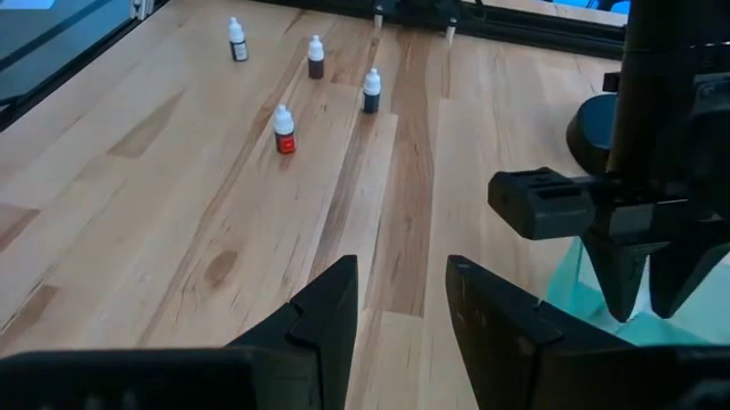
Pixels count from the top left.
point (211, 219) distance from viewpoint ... 30.1 centimeters
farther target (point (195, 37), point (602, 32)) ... point (602, 32)
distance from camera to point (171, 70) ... 42.5 centimeters
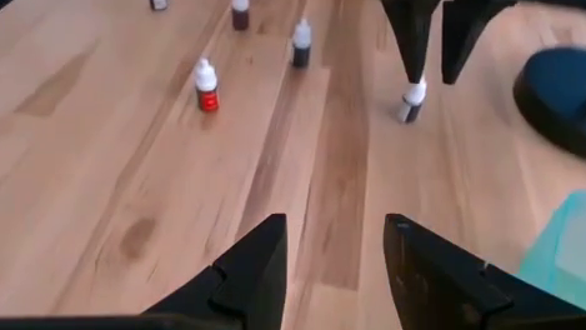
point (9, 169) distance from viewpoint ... 30.6 centimeters
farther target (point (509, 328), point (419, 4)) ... point (419, 4)
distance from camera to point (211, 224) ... 29.0 centimeters
